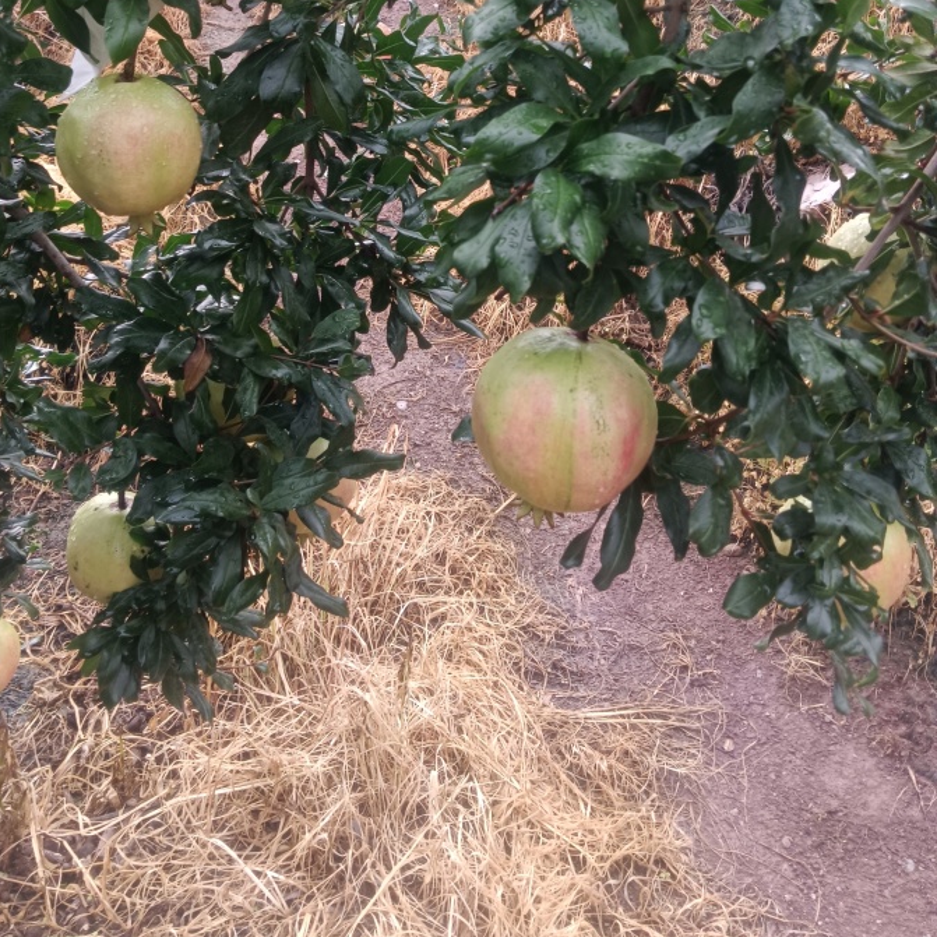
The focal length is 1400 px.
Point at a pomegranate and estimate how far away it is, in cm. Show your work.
Pixel: (563, 421)
Edges: (493, 355), (631, 481)
Size in the image = √((631 - 493)² + (481 - 355)²) = 187 px
Physical size ≈ 10.1 cm
Distance from the camera = focal length · physical size / size in the image = 1400 · 10.1 / 187 = 75.6 cm
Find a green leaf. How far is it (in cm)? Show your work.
Pixel: (626, 158)
Edges: (571, 155), (682, 164)
Size in the image = √((682 - 571)² + (164 - 155)²) = 111 px
Physical size ≈ 5.1 cm
Distance from the camera = focal length · physical size / size in the image = 1400 · 5.1 / 111 = 64.3 cm
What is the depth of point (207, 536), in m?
0.972
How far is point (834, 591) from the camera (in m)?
0.772
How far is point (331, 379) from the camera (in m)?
0.972
